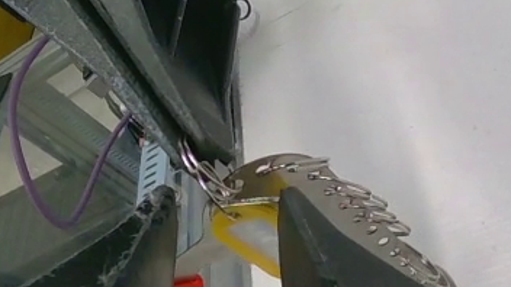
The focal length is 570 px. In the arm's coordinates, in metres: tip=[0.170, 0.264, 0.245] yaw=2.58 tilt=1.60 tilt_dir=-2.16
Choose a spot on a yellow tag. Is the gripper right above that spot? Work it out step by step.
Yellow tag: pixel (248, 234)
Where the gripper would land: (239, 207)
Gap right in the image ≈ -0.003 m
Gap up in the image ≈ -0.003 m
Image right, in the arm's axes = (cos(yaw), sin(yaw)) = (cos(2.58), sin(2.58)) = (-0.846, 0.533)
Image up, in the arm's axes = (-sin(yaw), cos(yaw)) = (-0.533, -0.846)
Move = gap right * image right + gap up * image up = -0.003 * (-0.846, 0.533) + (-0.003) * (-0.533, -0.846) = (0.004, 0.001) m
Target = tip + move = (0.170, 0.264) + (0.004, 0.001) = (0.174, 0.265) m
Length of the move = sqrt(0.004^2 + 0.001^2) = 0.004 m
Lined up (within 0.02 m)? 0.004 < 0.02, so yes
